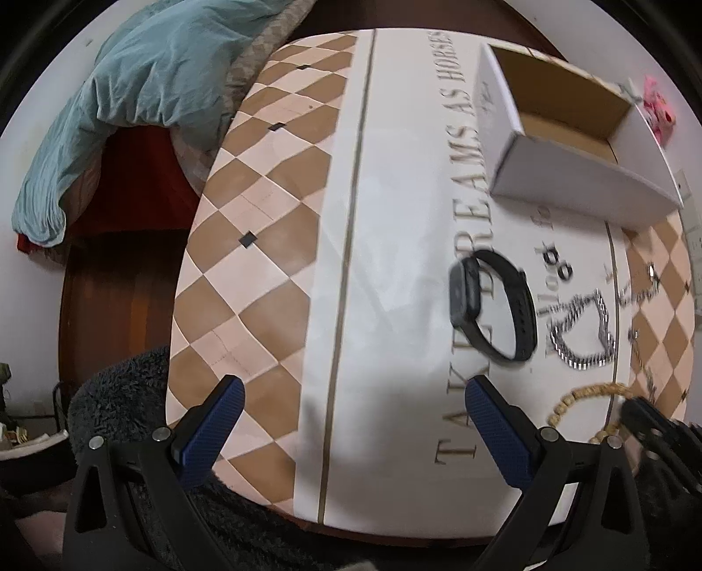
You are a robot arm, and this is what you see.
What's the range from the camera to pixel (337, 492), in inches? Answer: 6.2
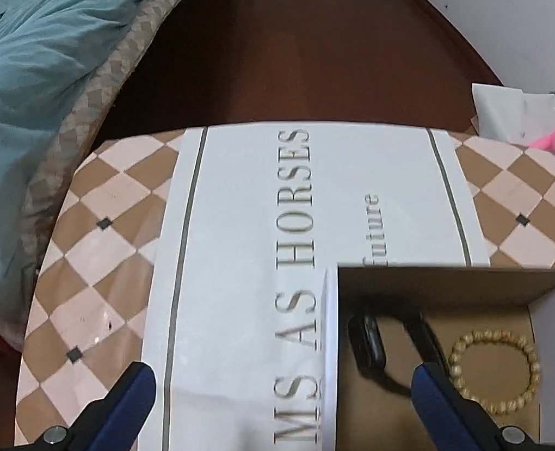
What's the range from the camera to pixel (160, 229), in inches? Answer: 10.5
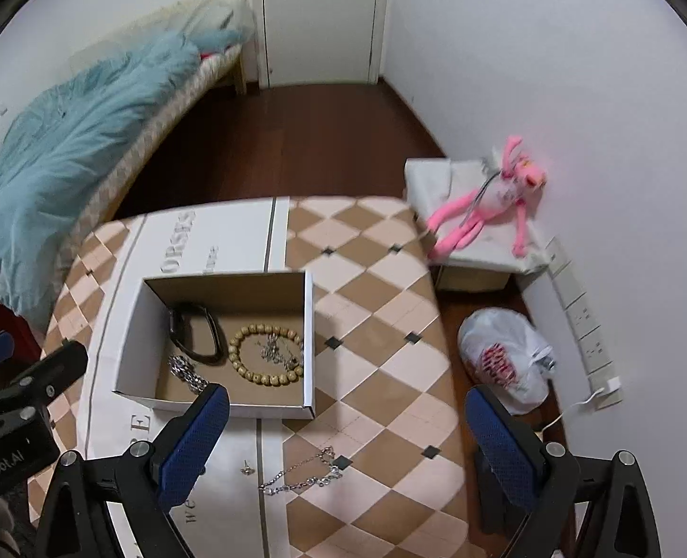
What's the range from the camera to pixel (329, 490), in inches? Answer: 8.2
